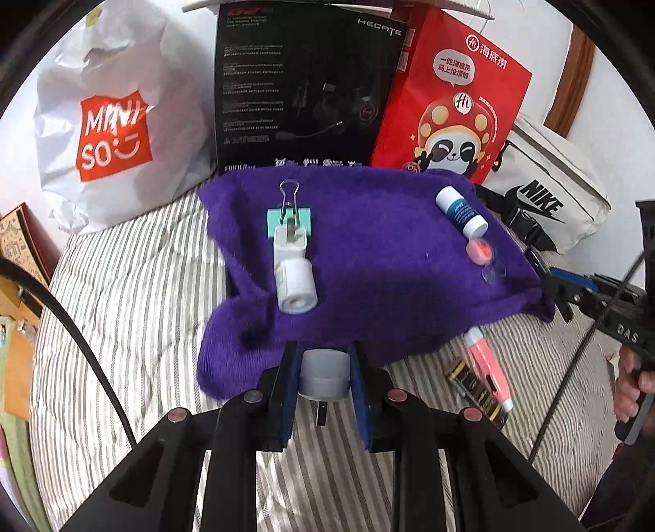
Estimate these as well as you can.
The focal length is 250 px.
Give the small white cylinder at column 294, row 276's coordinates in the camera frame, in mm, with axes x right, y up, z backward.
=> (-21, 6, -178)
